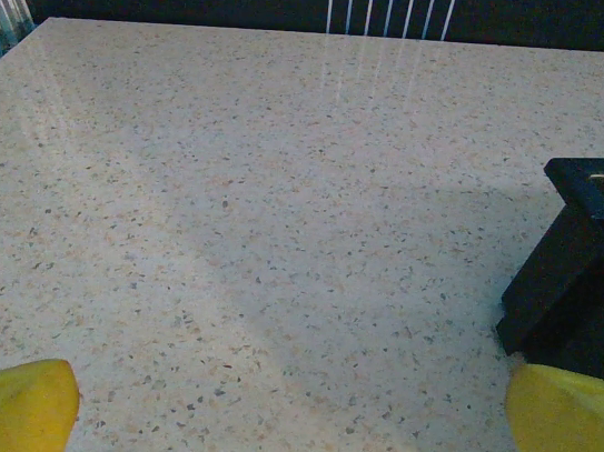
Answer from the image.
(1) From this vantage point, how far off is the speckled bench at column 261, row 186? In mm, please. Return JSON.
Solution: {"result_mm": 262}
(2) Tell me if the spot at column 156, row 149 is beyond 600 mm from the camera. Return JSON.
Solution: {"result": false}
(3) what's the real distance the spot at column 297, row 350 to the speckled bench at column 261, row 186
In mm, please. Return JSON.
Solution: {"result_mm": 110}
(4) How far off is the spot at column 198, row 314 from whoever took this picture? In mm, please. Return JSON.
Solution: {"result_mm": 198}
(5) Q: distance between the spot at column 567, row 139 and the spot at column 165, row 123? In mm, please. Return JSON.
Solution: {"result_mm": 287}
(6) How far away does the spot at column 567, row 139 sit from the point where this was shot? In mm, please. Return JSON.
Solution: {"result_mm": 314}
